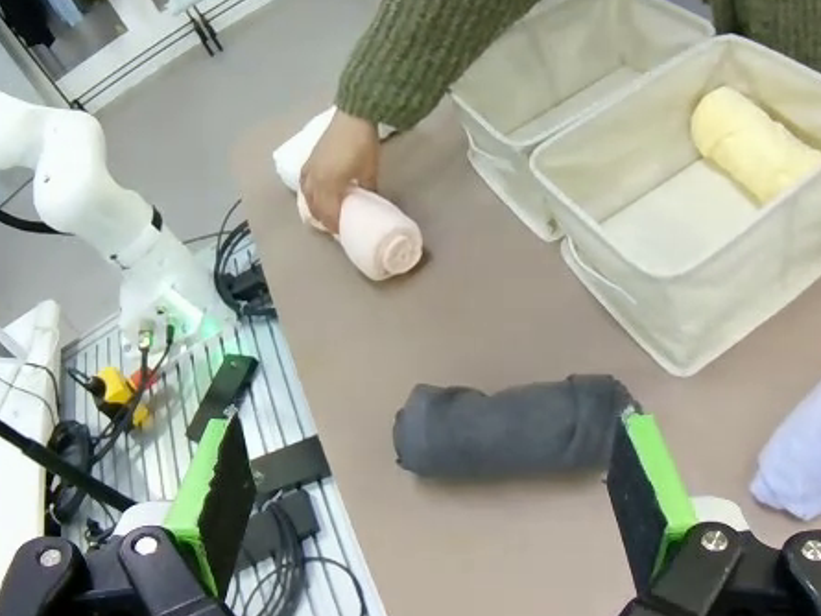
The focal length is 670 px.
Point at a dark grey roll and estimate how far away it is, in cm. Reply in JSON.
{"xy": [535, 428], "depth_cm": 51.3}
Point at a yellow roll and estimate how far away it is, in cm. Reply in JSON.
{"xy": [740, 141], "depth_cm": 62.7}
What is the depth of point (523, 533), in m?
0.529
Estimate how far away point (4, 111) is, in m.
0.802
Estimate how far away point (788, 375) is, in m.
0.524
